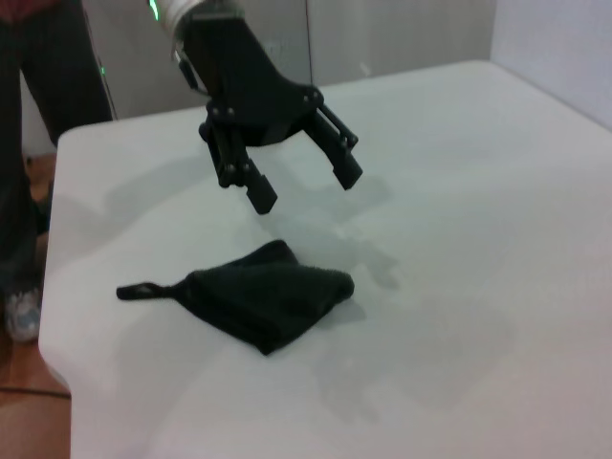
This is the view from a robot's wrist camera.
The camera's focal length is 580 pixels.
Report the depth value at point (75, 26). Reply in plain English.
As far as I can tell, point (75, 26) is 1327 mm from the camera.

Is the distance from the camera to point (207, 238) smaller than the distance from the camera to point (239, 294)?
No.

Let me know whether point (469, 43) is farther from the camera than 3000 mm.
No.

Point (49, 294) vs point (475, 54): is the first one nearer the camera?
Yes.

What's the z-distance of point (317, 444) from the camera? Reply in plain English.
Point (317, 444) is at a depth of 340 mm.

what is distance between point (317, 444) and point (49, 294)
Reply in plain English.
Between point (317, 444) and point (49, 294), the distance is 254 mm.

